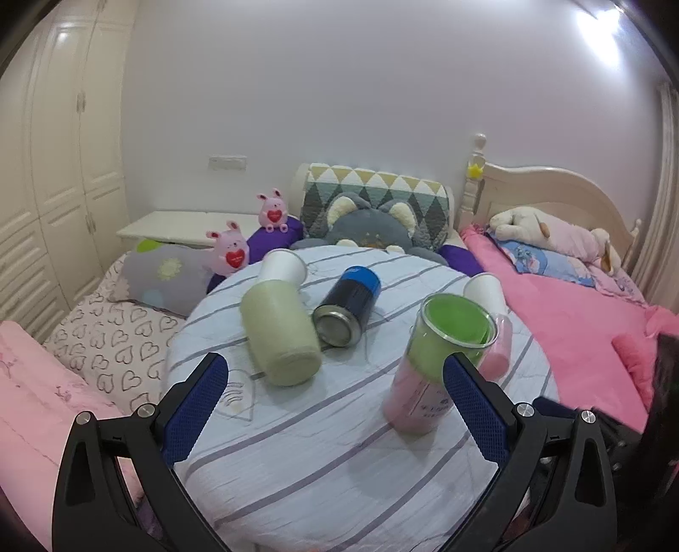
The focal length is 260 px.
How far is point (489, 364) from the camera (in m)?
0.260
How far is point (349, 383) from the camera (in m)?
0.274
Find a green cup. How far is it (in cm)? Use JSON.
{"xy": [451, 325], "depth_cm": 19.5}
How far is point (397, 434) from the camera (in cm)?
22.1
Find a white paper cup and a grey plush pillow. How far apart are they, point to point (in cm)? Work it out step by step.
White paper cup: at (284, 265), depth ≈ 36.2 cm
Grey plush pillow: at (168, 277), depth ≈ 93.1 cm
Offset across the image ≈ 61.4 cm
Depth offset = 93.1 − 36.2 = 56.9 cm
Distance = √(offset across the image² + depth offset²) = √(61.4² + 56.9²) = 83.7 cm
